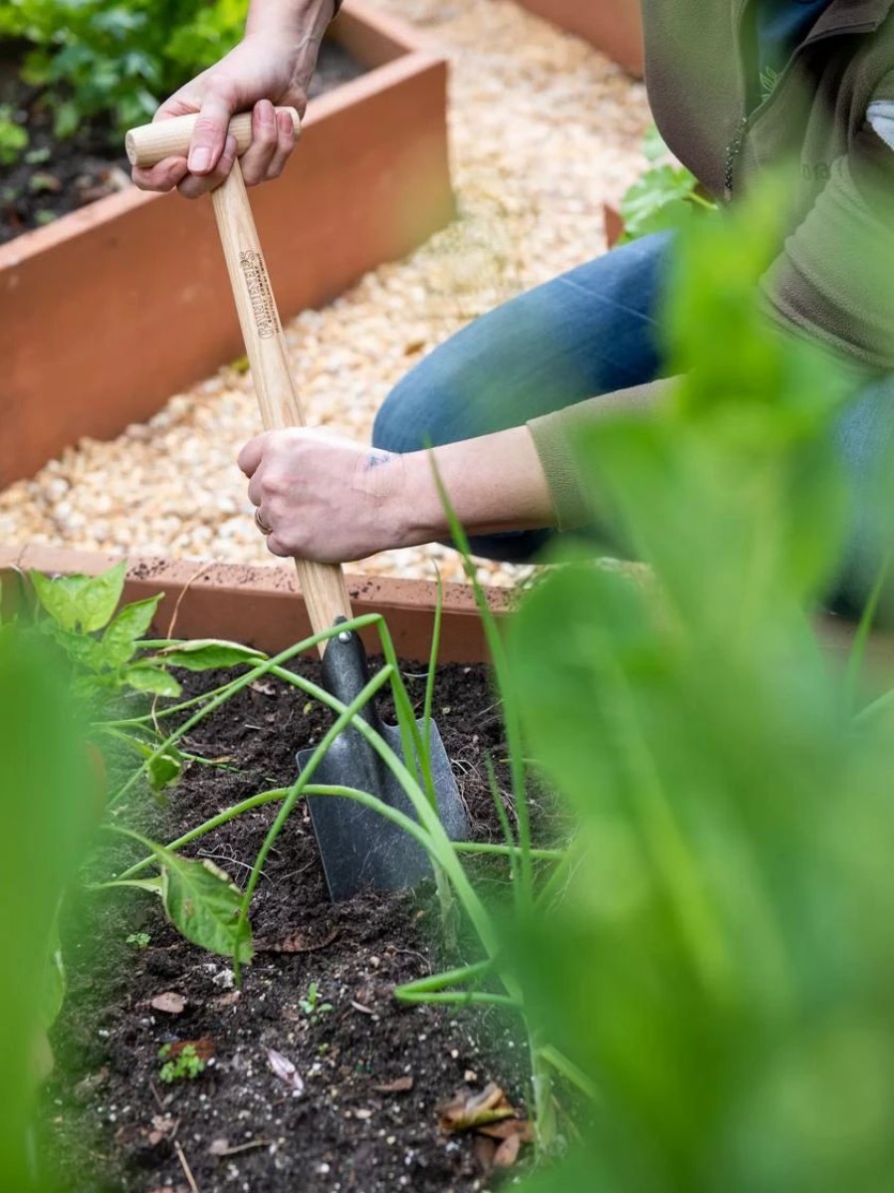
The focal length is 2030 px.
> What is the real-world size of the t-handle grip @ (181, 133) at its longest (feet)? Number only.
0.4
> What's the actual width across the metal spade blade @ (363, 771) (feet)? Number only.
0.3
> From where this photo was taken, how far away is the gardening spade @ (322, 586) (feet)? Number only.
4.6
